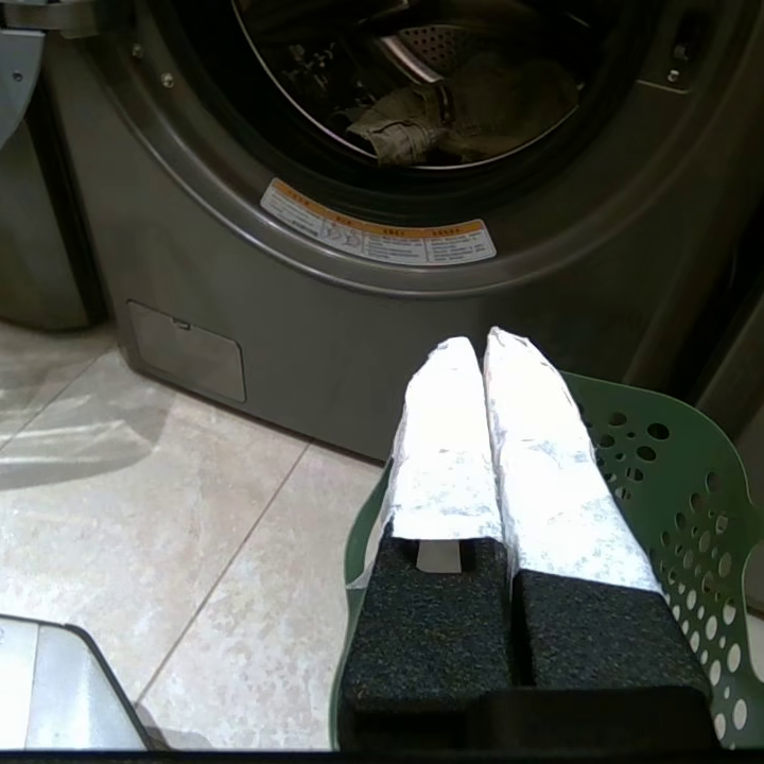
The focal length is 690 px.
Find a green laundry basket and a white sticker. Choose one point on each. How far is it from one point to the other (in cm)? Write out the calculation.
Green laundry basket: at (669, 459), depth ~ 64.4 cm
White sticker: at (447, 245), depth ~ 67.5 cm
Gap in the image plane ~ 29.3 cm
Depth gap = 67.5 - 64.4 = 3.1 cm
Total distance = sqrt(gap in the image plane**2 + depth gap**2) = sqrt(29.3**2 + 3.1**2) = 29.5 cm
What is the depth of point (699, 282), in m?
0.60
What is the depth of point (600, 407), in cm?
63.5
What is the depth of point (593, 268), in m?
0.61
